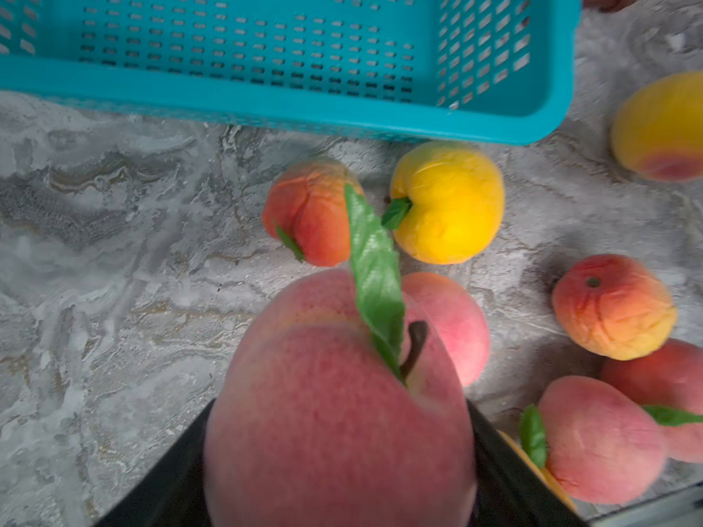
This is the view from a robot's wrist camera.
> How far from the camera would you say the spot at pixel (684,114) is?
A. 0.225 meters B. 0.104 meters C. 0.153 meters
A
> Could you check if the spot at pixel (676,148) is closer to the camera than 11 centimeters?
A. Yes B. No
B
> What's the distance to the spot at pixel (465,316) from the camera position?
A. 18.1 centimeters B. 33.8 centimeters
A
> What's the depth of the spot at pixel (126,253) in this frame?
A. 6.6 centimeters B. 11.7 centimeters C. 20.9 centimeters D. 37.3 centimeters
C
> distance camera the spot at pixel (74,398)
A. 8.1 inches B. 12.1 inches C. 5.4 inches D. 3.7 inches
A
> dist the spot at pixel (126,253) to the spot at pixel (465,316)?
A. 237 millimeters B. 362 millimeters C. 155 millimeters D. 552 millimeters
A
